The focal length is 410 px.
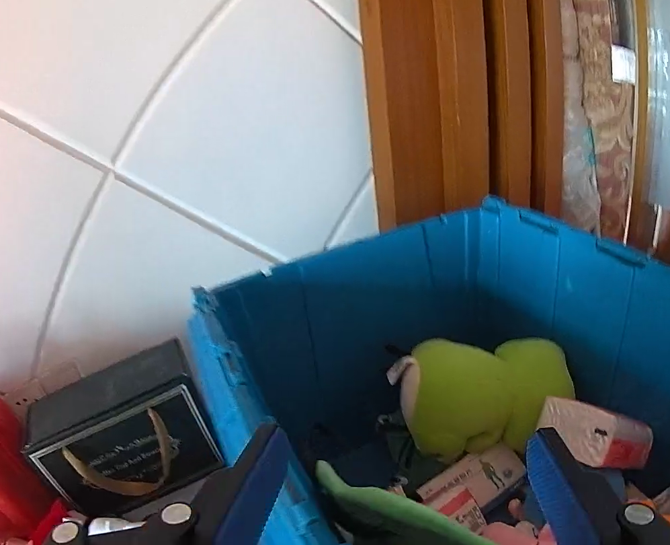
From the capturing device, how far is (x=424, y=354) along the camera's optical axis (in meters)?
0.408

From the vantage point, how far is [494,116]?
0.699 metres

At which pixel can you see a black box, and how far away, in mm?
(123, 434), 446 mm

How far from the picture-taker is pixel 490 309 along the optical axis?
530mm

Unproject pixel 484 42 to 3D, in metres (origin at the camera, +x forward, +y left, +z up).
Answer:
(0.605, -0.238, 0.409)

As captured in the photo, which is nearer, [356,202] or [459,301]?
[459,301]

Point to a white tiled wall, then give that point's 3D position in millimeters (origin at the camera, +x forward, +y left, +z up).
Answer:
(103, 70), at (484, 347, 299)

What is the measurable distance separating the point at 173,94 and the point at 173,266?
26.7cm

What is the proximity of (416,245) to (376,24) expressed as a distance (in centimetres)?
36.4

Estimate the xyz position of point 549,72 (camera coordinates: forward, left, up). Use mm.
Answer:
(692, -414, 426)

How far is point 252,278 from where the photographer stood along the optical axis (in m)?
0.428

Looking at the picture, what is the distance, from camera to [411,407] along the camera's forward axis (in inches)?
15.68

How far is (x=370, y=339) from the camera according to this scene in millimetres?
491

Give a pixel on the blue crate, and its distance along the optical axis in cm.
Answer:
(607, 299), 36.2 cm

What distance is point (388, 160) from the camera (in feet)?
2.138

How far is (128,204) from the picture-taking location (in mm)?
566

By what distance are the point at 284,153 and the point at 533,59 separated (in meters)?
0.528

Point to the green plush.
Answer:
(439, 535)

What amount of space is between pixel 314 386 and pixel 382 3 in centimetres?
56.1

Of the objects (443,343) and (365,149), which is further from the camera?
(365,149)

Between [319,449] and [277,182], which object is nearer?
[319,449]
